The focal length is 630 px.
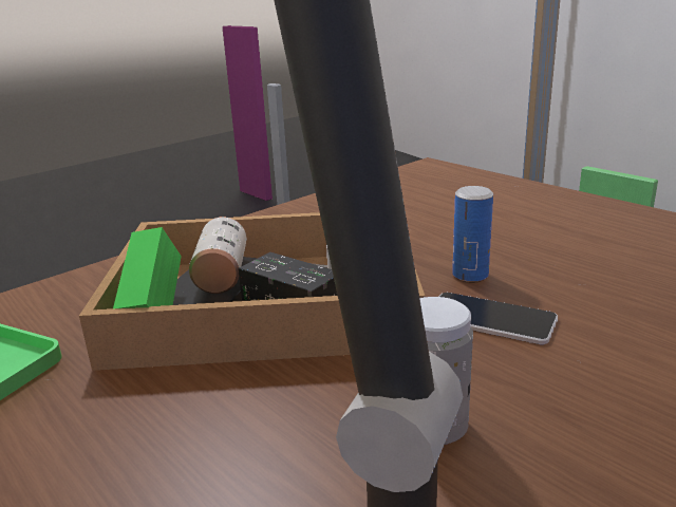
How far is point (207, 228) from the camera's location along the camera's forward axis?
897 mm

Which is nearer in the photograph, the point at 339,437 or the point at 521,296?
the point at 339,437

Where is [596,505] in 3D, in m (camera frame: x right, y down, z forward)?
(0.219, 0.214, 0.538)

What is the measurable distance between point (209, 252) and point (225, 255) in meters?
0.020

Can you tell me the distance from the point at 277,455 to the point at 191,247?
48.2 centimetres

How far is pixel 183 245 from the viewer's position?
1.008 metres

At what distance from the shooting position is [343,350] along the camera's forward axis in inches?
30.02

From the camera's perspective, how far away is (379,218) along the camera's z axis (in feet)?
1.089

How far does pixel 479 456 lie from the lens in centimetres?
59.7

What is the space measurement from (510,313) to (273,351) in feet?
1.025

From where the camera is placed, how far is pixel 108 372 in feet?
2.469

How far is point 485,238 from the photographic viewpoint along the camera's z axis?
2.943ft

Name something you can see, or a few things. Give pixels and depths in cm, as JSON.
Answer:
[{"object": "can", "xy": [472, 233], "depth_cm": 89.1}, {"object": "block", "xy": [148, 270], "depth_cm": 76.4}, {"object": "phone", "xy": [508, 319], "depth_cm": 81.0}]

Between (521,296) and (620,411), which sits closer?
(620,411)

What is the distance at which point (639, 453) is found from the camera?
592mm

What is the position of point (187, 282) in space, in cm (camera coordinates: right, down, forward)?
(-21.0, 4.1, 88.3)

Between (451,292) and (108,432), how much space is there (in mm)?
489
